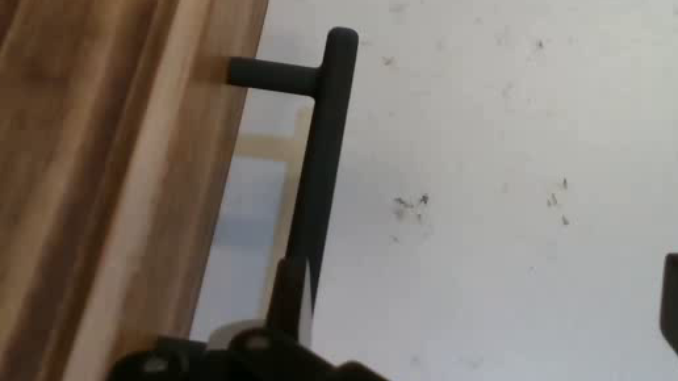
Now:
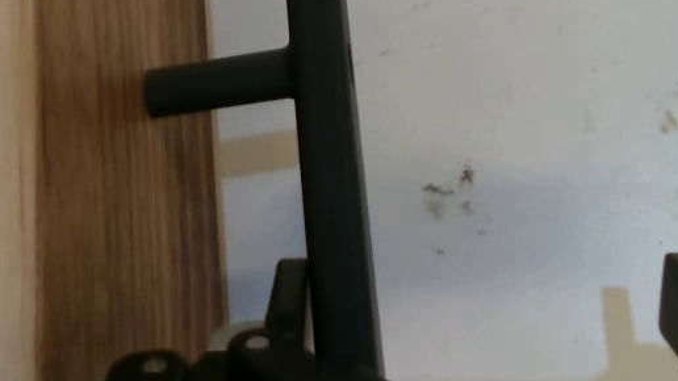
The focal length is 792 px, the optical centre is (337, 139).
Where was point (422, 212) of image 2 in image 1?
[389, 213]
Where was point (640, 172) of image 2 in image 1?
[530, 225]
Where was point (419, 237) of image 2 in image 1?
[385, 228]
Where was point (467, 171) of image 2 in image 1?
[425, 196]
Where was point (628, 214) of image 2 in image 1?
[517, 247]
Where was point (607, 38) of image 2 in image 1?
[529, 144]
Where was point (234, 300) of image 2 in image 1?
[252, 235]
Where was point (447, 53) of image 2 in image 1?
[430, 125]
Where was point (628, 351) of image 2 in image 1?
[498, 326]
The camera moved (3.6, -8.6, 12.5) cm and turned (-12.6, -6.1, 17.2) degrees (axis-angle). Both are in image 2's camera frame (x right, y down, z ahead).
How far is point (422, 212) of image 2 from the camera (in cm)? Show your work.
In image 1: (389, 213)
Lens distortion: small
Corrected for the turn = (389, 213) rotated by (12.6, 6.1, -17.2) degrees = (468, 8)
Shift in y = 8 - 212 = -204 px
Pixels from centre = 8 - 139 = -131 px
Depth = (focal length · move down - pixels from centre · move ahead) / shift = (792 · (-8.6) - (-131) · 12.5) / (-204) = (-6811.2 - (-1637.5)) / (-204) = -5173.7 / (-204) = 25.4 cm
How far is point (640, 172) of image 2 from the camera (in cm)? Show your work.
In image 1: (530, 225)
Lens distortion: small
Corrected for the turn = (530, 225) rotated by (12.6, 6.1, -17.2) degrees = (614, -24)
Shift in y = -24 - 172 = -196 px
Pixels from centre = -24 - 139 = -163 px
Depth = (focal length · move down - pixels from centre · move ahead) / shift = (792 · (-8.6) - (-163) · 12.5) / (-196) = (-6811.2 - (-2037.5)) / (-196) = -4773.7 / (-196) = 24.4 cm
